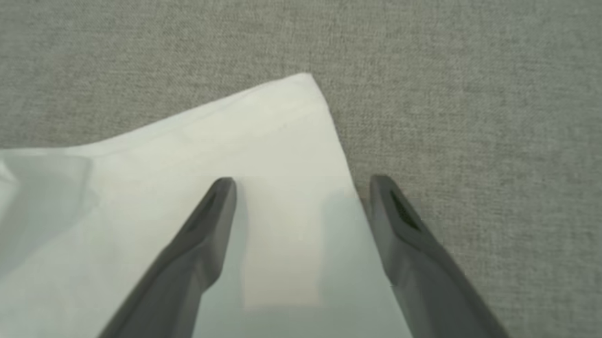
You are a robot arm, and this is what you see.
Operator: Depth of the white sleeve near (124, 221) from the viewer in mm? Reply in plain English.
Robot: Maybe 105 millimeters.
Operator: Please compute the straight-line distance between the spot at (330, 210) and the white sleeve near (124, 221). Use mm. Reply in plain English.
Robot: Around 65 millimeters, point to point.
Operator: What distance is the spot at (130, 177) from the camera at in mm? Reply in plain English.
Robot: 109 millimeters from the camera.
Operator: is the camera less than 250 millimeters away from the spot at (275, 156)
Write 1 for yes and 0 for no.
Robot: 1
